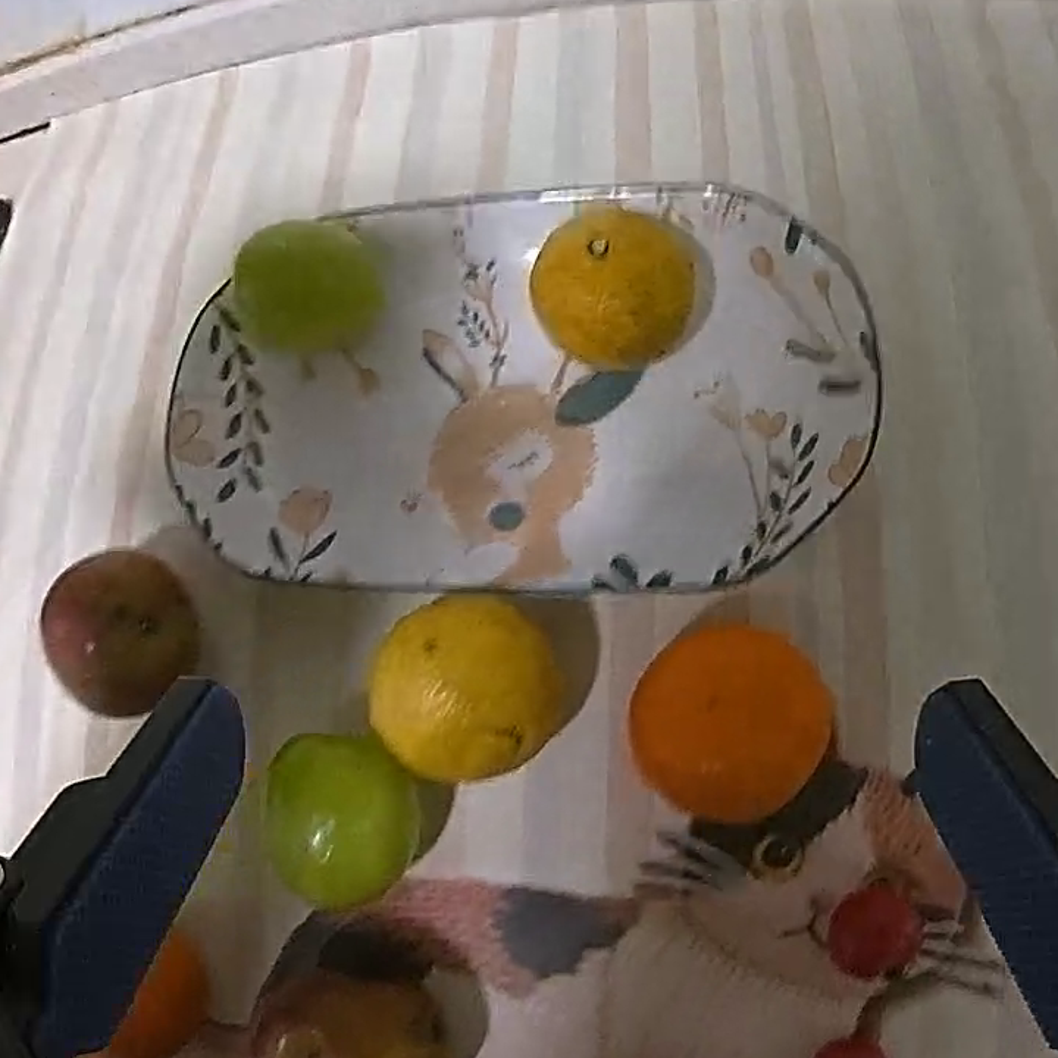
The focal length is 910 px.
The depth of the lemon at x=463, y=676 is 26 cm.
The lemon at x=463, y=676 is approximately 6 cm in width.
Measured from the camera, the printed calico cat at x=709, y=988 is 27 cm away.
